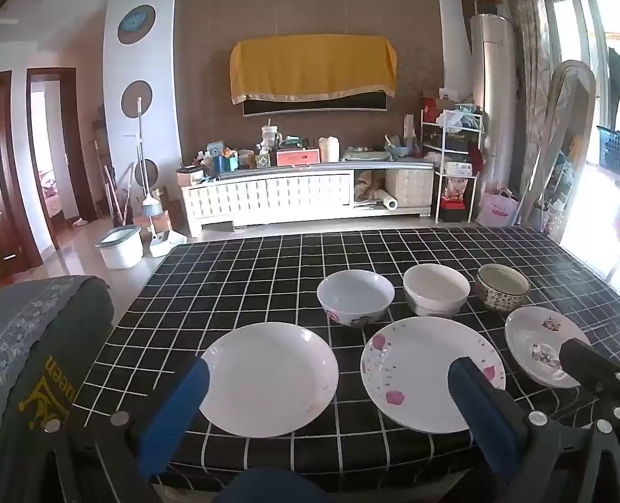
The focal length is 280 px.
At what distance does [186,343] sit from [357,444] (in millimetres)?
304

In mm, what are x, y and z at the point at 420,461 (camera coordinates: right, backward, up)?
(119, -228, -229)

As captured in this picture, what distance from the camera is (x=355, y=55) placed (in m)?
1.659

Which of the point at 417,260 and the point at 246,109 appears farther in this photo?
the point at 246,109

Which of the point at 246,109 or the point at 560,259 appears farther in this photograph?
the point at 246,109

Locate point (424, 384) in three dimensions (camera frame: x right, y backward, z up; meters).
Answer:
(0.144, -0.305, -0.166)

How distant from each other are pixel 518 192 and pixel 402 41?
151.4 cm

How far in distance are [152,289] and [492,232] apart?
3.019 feet

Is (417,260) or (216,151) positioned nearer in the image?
(417,260)

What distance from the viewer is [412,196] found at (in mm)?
1934

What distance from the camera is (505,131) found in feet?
5.240

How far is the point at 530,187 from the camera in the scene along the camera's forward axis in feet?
5.553

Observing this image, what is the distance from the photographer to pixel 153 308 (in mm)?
492

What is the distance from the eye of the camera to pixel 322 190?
6.064ft

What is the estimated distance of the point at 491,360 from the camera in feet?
0.970

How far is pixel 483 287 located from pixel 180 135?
7.353ft

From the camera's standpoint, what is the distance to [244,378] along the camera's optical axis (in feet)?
1.086

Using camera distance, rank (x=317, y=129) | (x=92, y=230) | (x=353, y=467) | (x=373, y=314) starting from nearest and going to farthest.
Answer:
(x=353, y=467) → (x=373, y=314) → (x=317, y=129) → (x=92, y=230)

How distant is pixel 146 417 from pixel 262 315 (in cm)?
40.3

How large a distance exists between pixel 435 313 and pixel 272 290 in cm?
29.8

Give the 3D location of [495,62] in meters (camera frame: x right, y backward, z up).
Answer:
(1.317, -1.386, 1.446)

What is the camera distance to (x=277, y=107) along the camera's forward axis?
1835mm

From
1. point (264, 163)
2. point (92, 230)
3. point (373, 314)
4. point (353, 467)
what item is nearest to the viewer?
point (353, 467)
